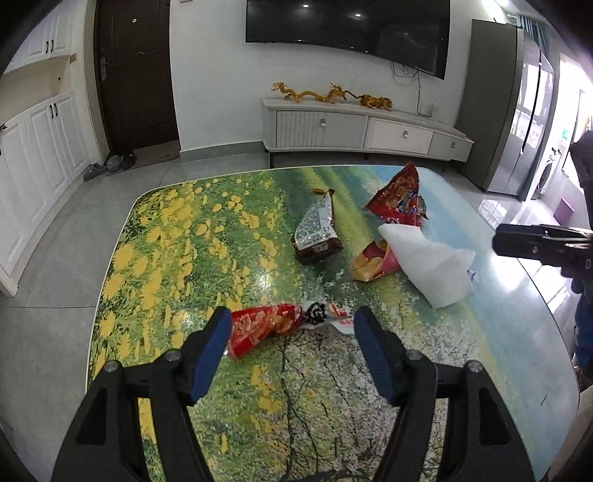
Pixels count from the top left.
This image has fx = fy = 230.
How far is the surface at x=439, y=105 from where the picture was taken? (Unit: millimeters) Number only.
1415

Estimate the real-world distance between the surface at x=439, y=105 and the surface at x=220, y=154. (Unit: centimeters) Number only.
192.8

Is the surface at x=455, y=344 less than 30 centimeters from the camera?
Yes.

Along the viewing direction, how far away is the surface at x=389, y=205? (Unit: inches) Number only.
10.0

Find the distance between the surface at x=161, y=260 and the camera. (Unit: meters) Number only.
0.216

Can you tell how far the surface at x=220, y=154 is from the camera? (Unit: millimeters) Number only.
1476

